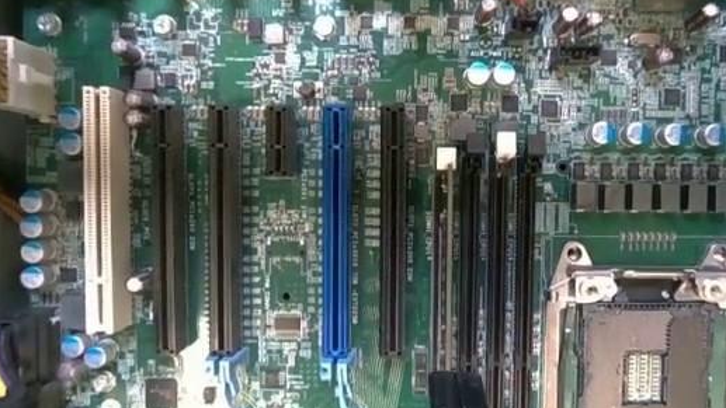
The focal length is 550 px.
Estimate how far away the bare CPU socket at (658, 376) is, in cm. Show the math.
Real span ≈ 4.8 cm
Endpoints: (583, 375), (707, 377)
Apparent span = √((707 - 583)² + (377 - 375)²) = 124 px
Depth = focal length × real span / apparent span = 550 × 4.8 / 124 = 21.3 cm
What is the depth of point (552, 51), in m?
0.201
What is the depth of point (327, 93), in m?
0.204
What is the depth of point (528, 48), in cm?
20.4
